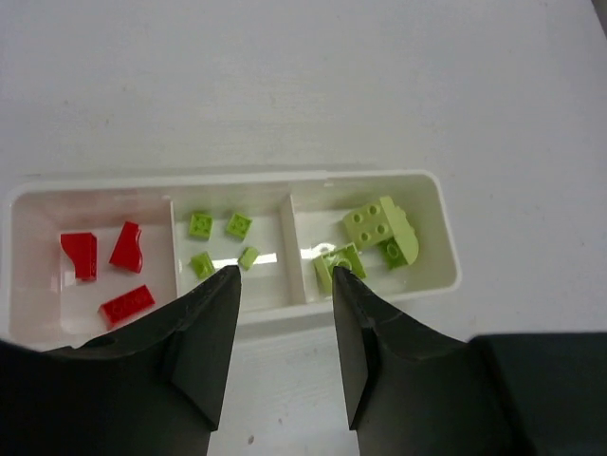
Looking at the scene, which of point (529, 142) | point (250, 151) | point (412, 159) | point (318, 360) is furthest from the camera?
point (529, 142)

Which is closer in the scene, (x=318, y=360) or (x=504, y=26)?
(x=318, y=360)

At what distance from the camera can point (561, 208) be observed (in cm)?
41.3

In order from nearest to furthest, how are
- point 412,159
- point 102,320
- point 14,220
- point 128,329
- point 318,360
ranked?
point 128,329 < point 14,220 < point 102,320 < point 318,360 < point 412,159

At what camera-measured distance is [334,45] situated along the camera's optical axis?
1.255 feet

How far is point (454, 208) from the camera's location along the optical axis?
37.2 cm

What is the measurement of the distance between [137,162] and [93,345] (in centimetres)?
25.7

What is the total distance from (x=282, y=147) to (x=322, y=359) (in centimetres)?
18.6

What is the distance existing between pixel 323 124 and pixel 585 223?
1.053ft

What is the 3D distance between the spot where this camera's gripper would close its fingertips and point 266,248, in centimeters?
15.6

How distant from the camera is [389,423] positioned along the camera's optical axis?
0.213ft

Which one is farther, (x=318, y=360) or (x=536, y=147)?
(x=536, y=147)

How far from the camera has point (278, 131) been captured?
339mm

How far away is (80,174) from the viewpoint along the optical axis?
0.282 meters

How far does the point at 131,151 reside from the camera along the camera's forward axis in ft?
0.976

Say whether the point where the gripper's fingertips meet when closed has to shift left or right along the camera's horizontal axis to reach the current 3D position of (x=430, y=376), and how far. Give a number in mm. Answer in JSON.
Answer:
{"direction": "right", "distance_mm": 21}

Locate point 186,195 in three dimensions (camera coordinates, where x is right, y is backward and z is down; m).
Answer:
(-0.082, -0.253, -0.026)

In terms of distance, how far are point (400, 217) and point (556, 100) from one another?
31.8 centimetres

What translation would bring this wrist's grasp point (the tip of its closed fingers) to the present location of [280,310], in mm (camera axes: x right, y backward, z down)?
(-10, -85, 32)

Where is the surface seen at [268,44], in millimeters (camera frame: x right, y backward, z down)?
(-36, -361, -185)

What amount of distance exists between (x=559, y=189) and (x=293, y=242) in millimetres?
332

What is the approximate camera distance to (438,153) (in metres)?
0.384

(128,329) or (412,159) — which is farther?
(412,159)

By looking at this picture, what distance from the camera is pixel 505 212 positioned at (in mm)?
389

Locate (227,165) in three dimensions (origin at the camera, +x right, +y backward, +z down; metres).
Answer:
(-0.067, -0.317, -0.058)

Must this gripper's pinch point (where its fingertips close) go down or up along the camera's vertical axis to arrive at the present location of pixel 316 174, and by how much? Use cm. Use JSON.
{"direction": "up", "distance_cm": 5.9}

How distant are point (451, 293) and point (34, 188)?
33.3 cm
